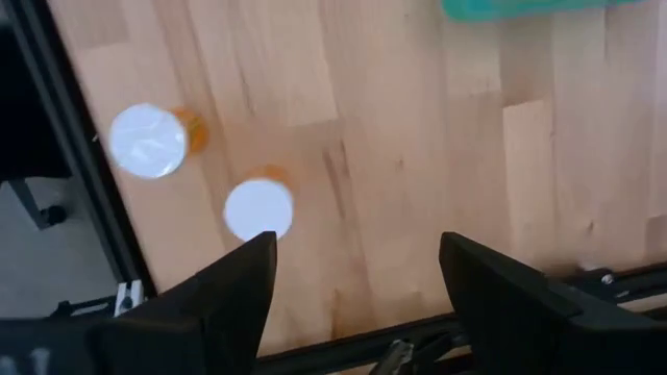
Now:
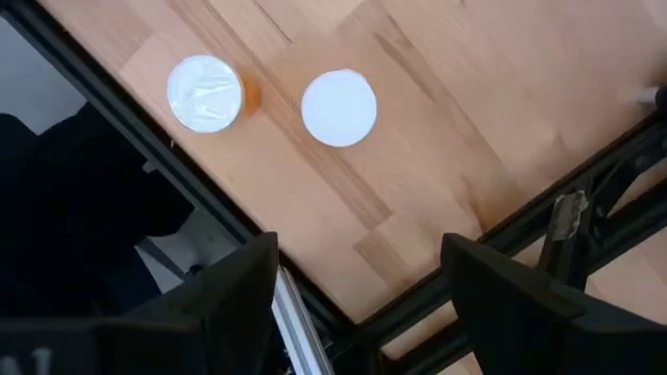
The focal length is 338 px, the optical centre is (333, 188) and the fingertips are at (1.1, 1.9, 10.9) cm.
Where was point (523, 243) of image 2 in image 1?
[357, 362]
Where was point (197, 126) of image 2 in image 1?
[128, 164]
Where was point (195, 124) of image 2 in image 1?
[127, 160]
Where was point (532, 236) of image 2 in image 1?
[365, 360]
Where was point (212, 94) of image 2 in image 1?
[155, 148]
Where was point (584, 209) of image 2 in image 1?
[405, 362]
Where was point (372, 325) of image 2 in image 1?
out of view
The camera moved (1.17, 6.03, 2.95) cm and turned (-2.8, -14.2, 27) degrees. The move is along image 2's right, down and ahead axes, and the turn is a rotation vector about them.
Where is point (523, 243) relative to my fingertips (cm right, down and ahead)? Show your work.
Same point in image 1: (357, 362)
Lens distortion: small
Without the rotation = (357, 362) rotated by (2.8, 14.2, -27) degrees = (519, 304)
Shift in y = 304 - 243 = 61 px
Pixels from centre = 304 - 188 = 116 px
Depth = (focal length * move down - pixels from centre * move ahead) / shift = (338 * 6.03 - 116 * 2.95) / 61 = (2038.14 - 342.2) / 61 = 1695.94 / 61 = 27.8 cm
Right of the camera: about 15.8 cm
Down from the camera: about 4.6 cm
From the fingertips = (right, down, depth) - fingertips = (15.8, 4.6, 27.8) - (1.1, 1.9, 10.9) = (14.7, 2.7, 16.9) cm
Between the fingers? no
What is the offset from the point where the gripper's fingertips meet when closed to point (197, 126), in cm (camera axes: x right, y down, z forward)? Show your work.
Same point in image 1: (128, 164)
Lens distortion: small
Without the rotation = (128, 164) rotated by (2.8, 14.2, -27) degrees = (233, 219)
Shift in y = 219 - 126 = 93 px
Pixels from centre = 219 - 188 = 31 px
Depth = (focal length * move down - pixels from centre * move ahead) / shift = (338 * 6.03 - 31 * 2.95) / 93 = (2038.14 - 91.45) / 93 = 1946.69 / 93 = 20.9 cm
Right of the camera = (x - centre x) * depth / focal length = (197 - 333) * 20.9 / 338 = -8.4 cm
Down from the camera = (y - centre y) * depth / focal length = (126 - 188) * 20.9 / 338 = -3.8 cm
From the fingertips = (right, down, depth) - fingertips = (-8.4, -3.8, 20.9) - (1.1, 1.9, 10.9) = (-9.5, -5.7, 10.0) cm
Between the fingers? no
